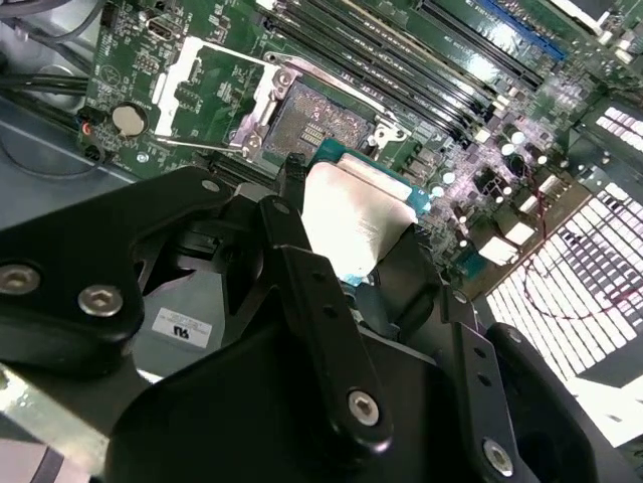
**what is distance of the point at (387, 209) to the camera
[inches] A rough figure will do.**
The camera is 6 inches from the point at (387, 209).

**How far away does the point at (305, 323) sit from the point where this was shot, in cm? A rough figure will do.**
Maybe 7 centimeters.

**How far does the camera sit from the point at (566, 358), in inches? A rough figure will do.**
Around 9 inches.

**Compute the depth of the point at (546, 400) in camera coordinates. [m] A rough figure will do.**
About 0.09 meters from the camera.

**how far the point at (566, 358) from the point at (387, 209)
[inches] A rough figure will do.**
The distance is about 6 inches.

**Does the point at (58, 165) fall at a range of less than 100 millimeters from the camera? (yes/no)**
no

